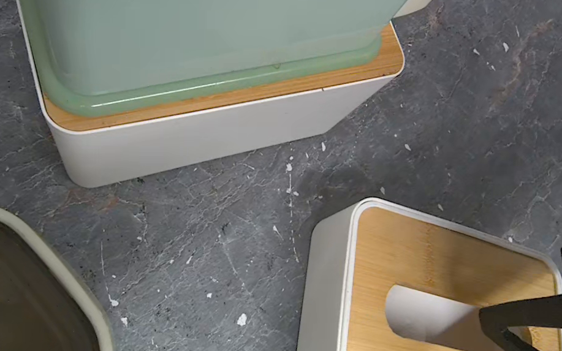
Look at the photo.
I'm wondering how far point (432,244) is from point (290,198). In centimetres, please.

10.4 cm

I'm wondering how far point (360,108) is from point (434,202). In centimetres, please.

10.0 cm

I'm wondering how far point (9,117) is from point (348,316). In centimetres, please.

24.3 cm

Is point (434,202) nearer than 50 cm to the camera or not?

yes

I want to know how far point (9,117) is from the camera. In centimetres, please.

25.6 cm

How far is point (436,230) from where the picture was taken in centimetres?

28.7 cm

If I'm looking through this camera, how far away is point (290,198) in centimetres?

31.7 cm

